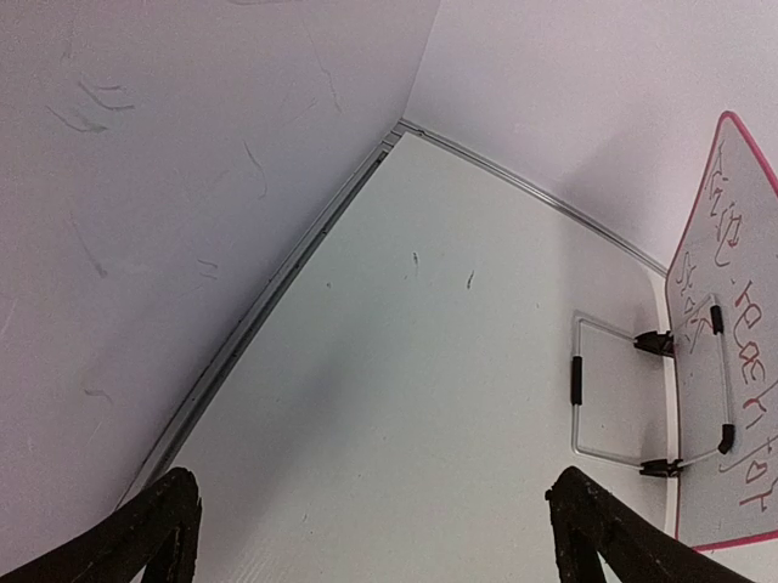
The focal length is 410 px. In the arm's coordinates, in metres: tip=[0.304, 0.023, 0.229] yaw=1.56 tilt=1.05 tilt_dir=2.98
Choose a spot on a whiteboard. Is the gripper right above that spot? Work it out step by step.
Whiteboard: at (382, 440)
Where the gripper would land: (305, 513)
Gap right in the image ≈ 0.060 m
Gap up in the image ≈ 0.064 m
Image right, in the arm's axes = (cos(yaw), sin(yaw)) = (cos(1.56), sin(1.56)) = (0.011, 1.000)
Image up, in the arm's axes = (-sin(yaw), cos(yaw)) = (-1.000, 0.011)
Move = gap right × image right + gap up × image up = 0.060 × (0.011, 1.000) + 0.064 × (-1.000, 0.011) = (-0.063, 0.061) m
Target = tip + move = (0.304, 0.023) + (-0.063, 0.061) = (0.241, 0.084) m
Distance to move = √((-0.063)² + 0.061²) = 0.088 m
Lined up (within 0.02 m)? 0.088 ≥ 0.02, so no
